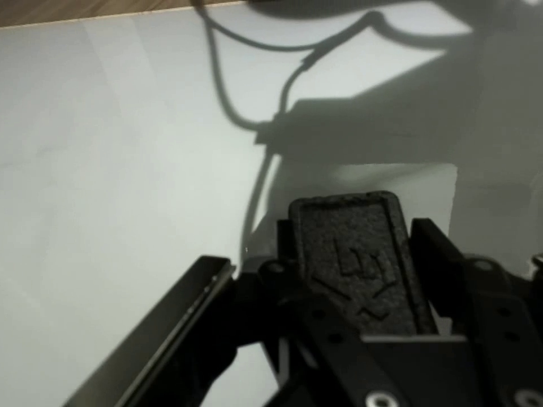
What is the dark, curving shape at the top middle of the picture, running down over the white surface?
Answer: It looks like the shadow of a cable or wire.
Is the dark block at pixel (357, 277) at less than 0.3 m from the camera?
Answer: Yes.
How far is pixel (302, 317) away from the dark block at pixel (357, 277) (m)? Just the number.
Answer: 0.055
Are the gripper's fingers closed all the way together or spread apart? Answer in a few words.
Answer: Spread apart
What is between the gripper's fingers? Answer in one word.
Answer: Block
